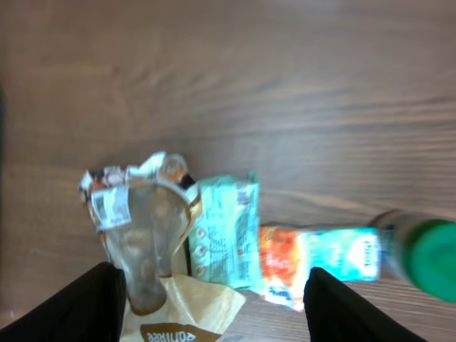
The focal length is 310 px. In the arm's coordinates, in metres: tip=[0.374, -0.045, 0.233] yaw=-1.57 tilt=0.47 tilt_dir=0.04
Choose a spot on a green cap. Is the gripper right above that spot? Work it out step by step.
Green cap: pixel (448, 260)
Spot straight below the gripper: (215, 207)
Error right in the picture ≈ 0.192 m
Error up in the picture ≈ -0.035 m
Picture right, in the arm's axes = (cos(yaw), sin(yaw)) = (cos(-1.57), sin(-1.57)) = (0.001, -1.000)
Picture up, in the arm's axes = (-sin(yaw), cos(yaw)) = (1.000, 0.001)
Move = error right × picture right + error up × picture up = 0.192 × (0.001, -1.000) + (-0.035) × (1.000, 0.001) = (-0.035, -0.192) m
Target = tip + move = (0.374, -0.045) + (-0.035, -0.192) = (0.339, -0.237) m
Distance to move = √((-0.035)² + (-0.192)²) = 0.195 m
Lined up (within 0.02 m)? 0.195 ≥ 0.02, so no
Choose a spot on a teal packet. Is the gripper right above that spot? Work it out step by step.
Teal packet: pixel (222, 240)
Spot straight below the gripper: (215, 207)
Error right in the picture ≈ 0.008 m
Error up in the picture ≈ -0.034 m
Picture right, in the arm's axes = (cos(yaw), sin(yaw)) = (cos(-1.57), sin(-1.57)) = (0.001, -1.000)
Picture up, in the arm's axes = (-sin(yaw), cos(yaw)) = (1.000, 0.001)
Move = error right × picture right + error up × picture up = 0.008 × (0.001, -1.000) + (-0.034) × (1.000, 0.001) = (-0.034, -0.008) m
Target = tip + move = (0.374, -0.045) + (-0.034, -0.008) = (0.340, -0.053) m
Distance to move = √((-0.034)² + (-0.008)²) = 0.035 m
Lined up (within 0.02 m)? 0.035 ≥ 0.02, so no
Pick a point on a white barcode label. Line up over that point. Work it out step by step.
White barcode label: pixel (110, 199)
Spot straight below the gripper: (215, 207)
Error right in the picture ≈ -0.105 m
Error up in the picture ≈ 0.008 m
Picture right, in the arm's axes = (cos(yaw), sin(yaw)) = (cos(-1.57), sin(-1.57)) = (0.001, -1.000)
Picture up, in the arm's axes = (-sin(yaw), cos(yaw)) = (1.000, 0.001)
Move = error right × picture right + error up × picture up = -0.105 × (0.001, -1.000) + 0.008 × (1.000, 0.001) = (0.008, 0.105) m
Target = tip + move = (0.374, -0.045) + (0.008, 0.105) = (0.382, 0.060) m
Distance to move = √(0.008² + 0.105²) = 0.105 m
Lined up before moving (within 0.02 m)? 0.105 ≥ 0.02, so no
